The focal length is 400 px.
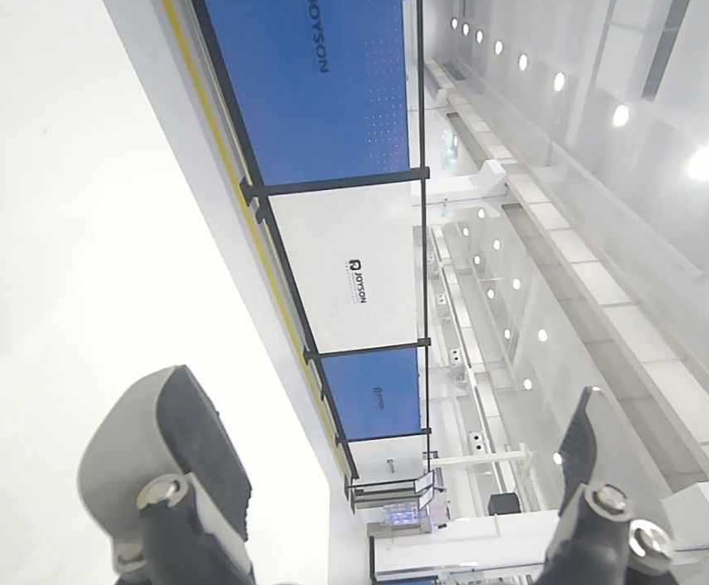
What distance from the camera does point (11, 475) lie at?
0.203 m

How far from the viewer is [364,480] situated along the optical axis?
3.808m

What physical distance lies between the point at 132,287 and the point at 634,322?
482.2 cm

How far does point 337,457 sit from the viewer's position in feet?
11.233

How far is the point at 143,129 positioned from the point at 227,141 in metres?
2.009

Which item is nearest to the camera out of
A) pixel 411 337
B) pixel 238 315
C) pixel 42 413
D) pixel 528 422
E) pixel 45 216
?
pixel 42 413

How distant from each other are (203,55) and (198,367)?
7.179ft

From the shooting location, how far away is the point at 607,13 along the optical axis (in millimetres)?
5206

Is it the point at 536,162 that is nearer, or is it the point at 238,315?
the point at 238,315

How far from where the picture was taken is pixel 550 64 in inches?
250.68

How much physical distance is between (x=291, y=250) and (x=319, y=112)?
0.723 metres

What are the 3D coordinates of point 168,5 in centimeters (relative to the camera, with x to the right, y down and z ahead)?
(-76.6, -117.4, 190.5)

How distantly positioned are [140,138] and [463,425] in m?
6.530

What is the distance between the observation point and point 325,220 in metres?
2.274

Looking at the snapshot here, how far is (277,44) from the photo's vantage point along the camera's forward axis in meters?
2.097

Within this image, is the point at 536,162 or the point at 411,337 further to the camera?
the point at 536,162

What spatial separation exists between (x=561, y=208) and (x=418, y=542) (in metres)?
5.046

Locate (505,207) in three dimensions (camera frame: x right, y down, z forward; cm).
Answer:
(262.9, -143.0, 669.8)

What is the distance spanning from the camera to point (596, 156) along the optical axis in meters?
5.145

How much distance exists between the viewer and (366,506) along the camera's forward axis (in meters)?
3.931

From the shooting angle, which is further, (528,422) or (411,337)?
(528,422)

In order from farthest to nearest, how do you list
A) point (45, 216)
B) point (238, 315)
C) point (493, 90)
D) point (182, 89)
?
point (493, 90), point (182, 89), point (238, 315), point (45, 216)

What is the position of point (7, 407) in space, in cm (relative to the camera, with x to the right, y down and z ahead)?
(-18.8, 6.3, 21.2)
